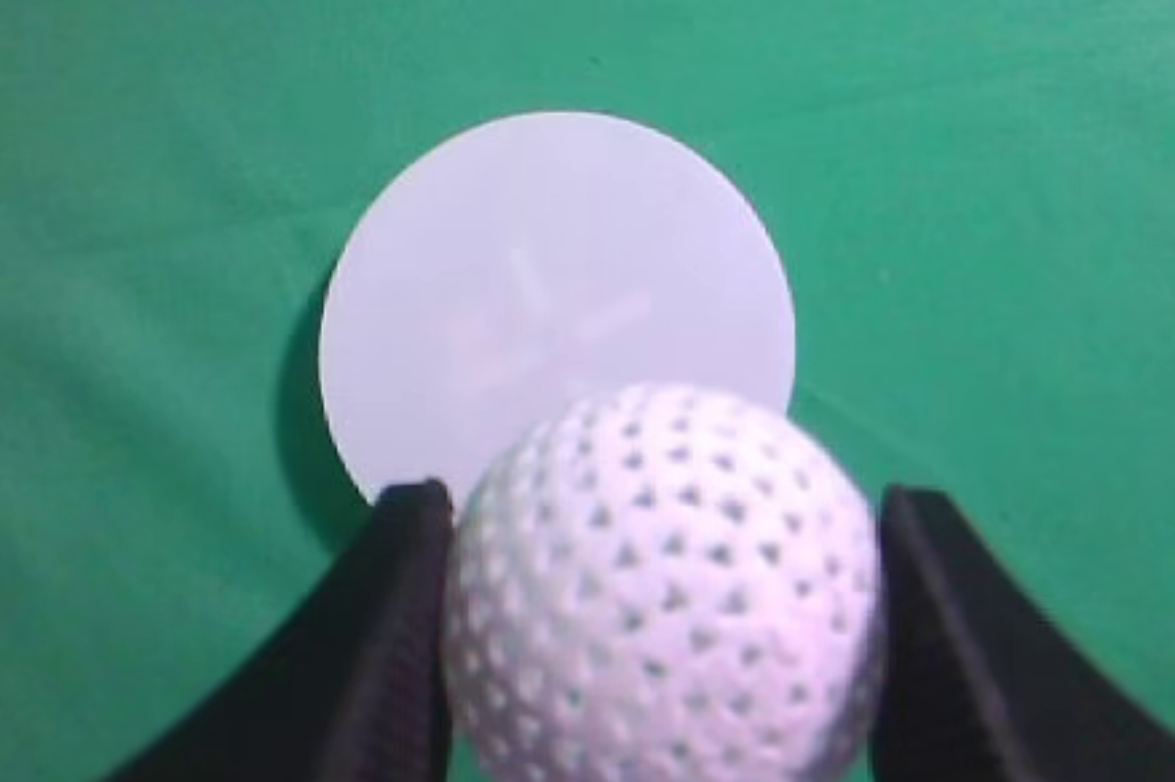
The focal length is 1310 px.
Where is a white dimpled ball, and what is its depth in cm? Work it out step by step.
Location: (665, 593)
Edges: (445, 623), (881, 623)
Apparent span = 881 - 445 = 436 px
Actual span ≈ 3.5 cm
Distance = focal length * actual span / apparent span = 1310 * 3.5 / 436 = 10.5 cm
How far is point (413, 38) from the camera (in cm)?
36.5
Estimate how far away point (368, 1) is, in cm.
37.0
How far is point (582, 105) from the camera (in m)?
0.349
